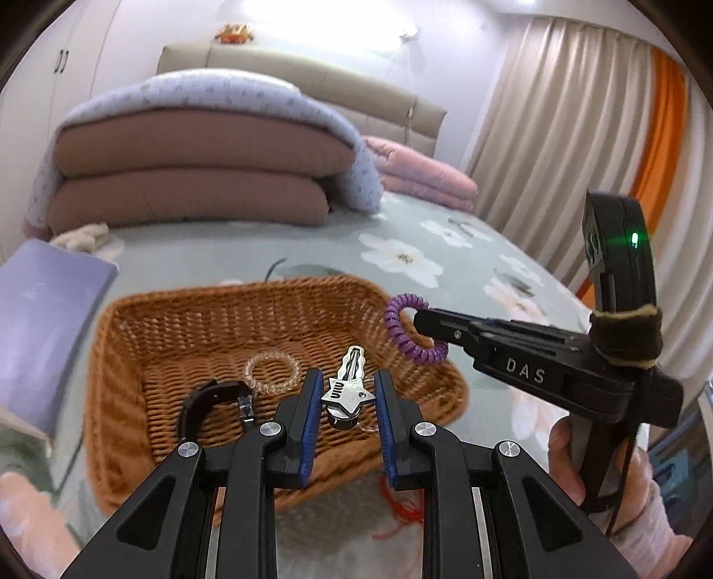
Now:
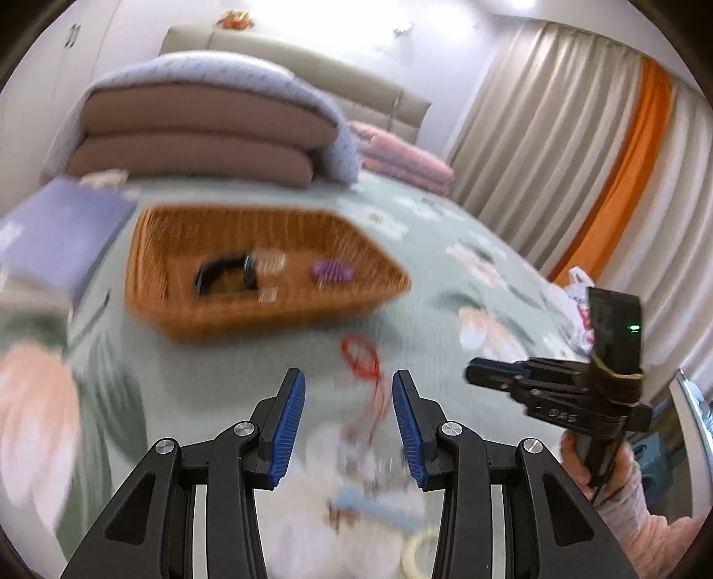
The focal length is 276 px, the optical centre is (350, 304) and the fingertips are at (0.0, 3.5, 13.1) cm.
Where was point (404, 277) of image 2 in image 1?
[459, 387]
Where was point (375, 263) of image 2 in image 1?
[417, 358]
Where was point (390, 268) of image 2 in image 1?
[438, 370]
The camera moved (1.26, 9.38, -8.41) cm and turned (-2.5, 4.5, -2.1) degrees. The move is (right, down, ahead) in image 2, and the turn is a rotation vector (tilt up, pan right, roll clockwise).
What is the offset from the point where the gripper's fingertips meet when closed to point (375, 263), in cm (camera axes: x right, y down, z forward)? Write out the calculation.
In image 1: (417, 358)
Lens distortion: small
With the camera's turn undone = (417, 358) rotated by (2.5, -4.5, 2.1) degrees = (392, 347)
Parallax in y = 347 - 263 = 84 px
Pixels from centre = 347 - 304 = 43 px
Depth = (focal length · move down - pixels from centre · move ahead) / parallax = (276 · 9.38 - 43 · (-8.41)) / 84 = (2588.88 - (-361.63)) / 84 = 2950.51 / 84 = 35.1 cm
Right of the camera = (x - centre x) · depth / focal length = (375 - 350) · 35.1 / 276 = 3.2 cm
Down from the camera = (y - centre y) · depth / focal length = (263 - 304) · 35.1 / 276 = -5.2 cm
From the fingertips = (right, down, depth) - fingertips = (3.2, -5.2, 35.1) - (0.0, 3.5, 13.1) = (3.2, -8.7, 22.0) cm
Is that point where the fingertips would close? no
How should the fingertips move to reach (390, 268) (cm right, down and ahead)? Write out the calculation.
In image 1: (438, 370)
Lens distortion: small
With the camera's turn undone = (438, 370) rotated by (2.5, -4.5, 2.1) degrees = (412, 359)
Parallax in y = 359 - 268 = 91 px
Pixels from centre = 359 - 304 = 55 px
Depth = (focal length · move down - pixels from centre · move ahead) / parallax = (276 · 9.38 - 55 · (-8.41)) / 91 = (2588.88 - (-462.55)) / 91 = 3051.43 / 91 = 33.5 cm
Right of the camera = (x - centre x) · depth / focal length = (390 - 350) · 33.5 / 276 = 4.9 cm
Down from the camera = (y - centre y) · depth / focal length = (268 - 304) · 33.5 / 276 = -4.4 cm
From the fingertips = (right, down, depth) - fingertips = (4.9, -4.4, 33.5) - (0.0, 3.5, 13.1) = (4.9, -7.9, 20.4) cm
Is that point where the fingertips would close? no
